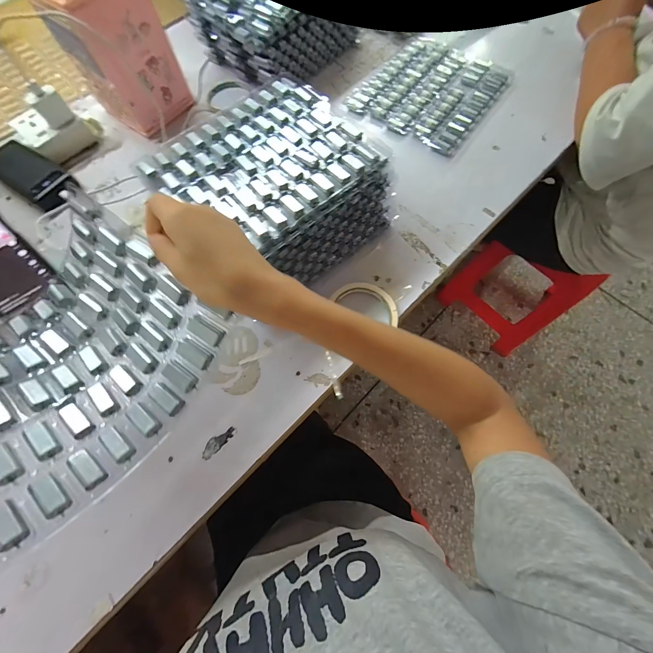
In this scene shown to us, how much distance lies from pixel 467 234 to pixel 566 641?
42.1 cm

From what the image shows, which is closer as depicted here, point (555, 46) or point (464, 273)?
point (555, 46)

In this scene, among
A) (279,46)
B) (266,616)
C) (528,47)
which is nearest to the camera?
(266,616)

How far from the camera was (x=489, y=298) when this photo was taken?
120.8 centimetres

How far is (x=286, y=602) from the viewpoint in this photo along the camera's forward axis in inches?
8.65

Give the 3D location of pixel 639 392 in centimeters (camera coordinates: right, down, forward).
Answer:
(107.1, 22.8, 103.6)

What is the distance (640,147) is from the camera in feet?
1.399

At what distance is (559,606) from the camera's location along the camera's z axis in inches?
5.85

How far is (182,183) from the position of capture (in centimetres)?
36.2

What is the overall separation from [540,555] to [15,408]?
0.377 meters

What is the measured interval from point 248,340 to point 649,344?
4.813ft

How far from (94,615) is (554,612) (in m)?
0.400

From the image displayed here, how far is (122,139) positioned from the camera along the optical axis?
1.782 feet

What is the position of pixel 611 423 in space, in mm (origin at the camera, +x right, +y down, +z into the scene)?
(959, 325, 1018)

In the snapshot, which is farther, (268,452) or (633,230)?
(633,230)

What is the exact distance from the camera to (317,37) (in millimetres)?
534

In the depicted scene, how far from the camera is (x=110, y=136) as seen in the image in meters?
0.540

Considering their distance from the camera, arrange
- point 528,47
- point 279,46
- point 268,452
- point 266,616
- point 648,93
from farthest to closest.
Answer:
point 528,47
point 279,46
point 648,93
point 268,452
point 266,616

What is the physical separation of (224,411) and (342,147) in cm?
35.3

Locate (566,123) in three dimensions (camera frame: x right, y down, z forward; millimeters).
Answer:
(399, -338, 503)

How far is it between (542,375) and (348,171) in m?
1.098

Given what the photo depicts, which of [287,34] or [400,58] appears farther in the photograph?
[400,58]

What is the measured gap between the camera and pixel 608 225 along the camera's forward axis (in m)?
0.590
